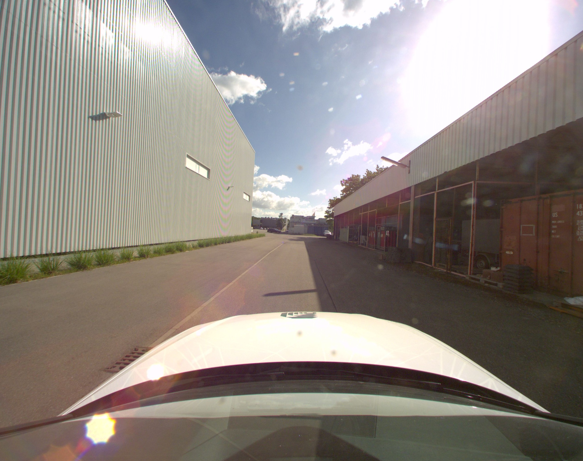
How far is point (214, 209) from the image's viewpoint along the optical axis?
858 inches

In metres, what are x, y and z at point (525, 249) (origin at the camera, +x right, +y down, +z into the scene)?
(6.56, 0.56, 6.23)

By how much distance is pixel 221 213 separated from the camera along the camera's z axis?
940 inches

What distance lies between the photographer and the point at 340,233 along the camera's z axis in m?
32.3

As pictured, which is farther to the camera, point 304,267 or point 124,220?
point 124,220

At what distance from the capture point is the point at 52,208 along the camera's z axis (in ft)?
25.1

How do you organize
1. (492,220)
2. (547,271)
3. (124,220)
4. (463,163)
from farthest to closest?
1. (124,220)
2. (492,220)
3. (463,163)
4. (547,271)

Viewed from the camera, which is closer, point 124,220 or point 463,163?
point 463,163

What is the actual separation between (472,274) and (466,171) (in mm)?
8798

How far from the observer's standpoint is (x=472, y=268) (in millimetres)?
8445

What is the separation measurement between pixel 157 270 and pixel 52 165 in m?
5.34

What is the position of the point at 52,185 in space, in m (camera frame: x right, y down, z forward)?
(-8.52, -1.52, 7.64)

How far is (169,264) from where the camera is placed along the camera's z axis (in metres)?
8.14

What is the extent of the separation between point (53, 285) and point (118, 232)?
21.3ft

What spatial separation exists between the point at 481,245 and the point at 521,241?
2.78 m

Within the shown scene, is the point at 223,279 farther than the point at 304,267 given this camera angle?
No

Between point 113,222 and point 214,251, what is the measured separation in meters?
4.79

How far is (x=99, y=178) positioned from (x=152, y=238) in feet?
14.7

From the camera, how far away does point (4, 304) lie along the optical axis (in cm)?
375

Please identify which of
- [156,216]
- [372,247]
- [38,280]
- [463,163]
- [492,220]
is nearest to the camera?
[38,280]

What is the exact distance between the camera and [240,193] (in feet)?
99.2

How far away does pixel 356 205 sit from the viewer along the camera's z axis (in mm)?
22441

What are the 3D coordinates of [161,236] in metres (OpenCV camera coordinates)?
(-8.44, 0.45, 13.72)
